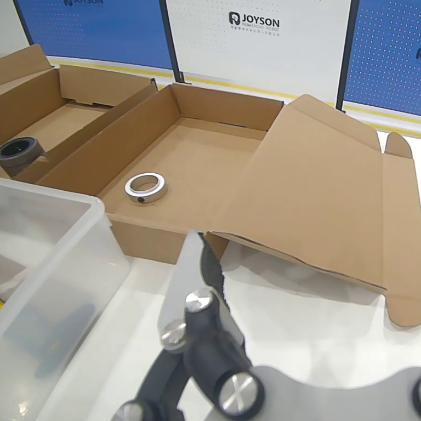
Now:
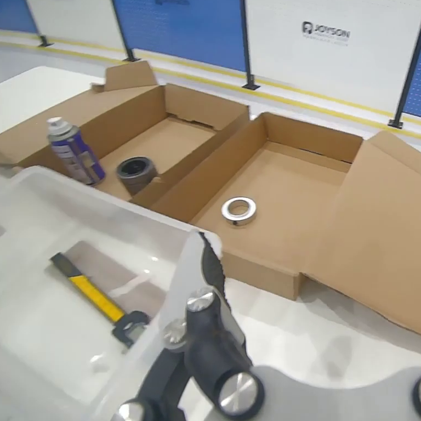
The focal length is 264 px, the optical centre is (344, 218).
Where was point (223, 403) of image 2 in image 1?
on the gripper
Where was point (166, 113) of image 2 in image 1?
[63, 99]
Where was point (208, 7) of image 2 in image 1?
[124, 3]
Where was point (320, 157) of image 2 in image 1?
[242, 129]
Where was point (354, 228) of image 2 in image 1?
[273, 185]
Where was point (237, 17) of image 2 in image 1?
[157, 12]
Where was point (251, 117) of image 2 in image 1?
[156, 90]
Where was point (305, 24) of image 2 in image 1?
[231, 15]
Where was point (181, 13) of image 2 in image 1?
[95, 13]
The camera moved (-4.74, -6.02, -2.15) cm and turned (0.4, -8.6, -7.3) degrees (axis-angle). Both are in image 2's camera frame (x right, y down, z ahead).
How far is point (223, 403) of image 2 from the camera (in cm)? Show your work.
In image 1: it moves with the camera, so can't triangulate
Depth by eye ≈ 5.4 cm
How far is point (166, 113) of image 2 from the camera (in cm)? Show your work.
In image 1: (63, 99)
Lens distortion: too large to triangulate
Depth by eye ≈ 57.3 cm
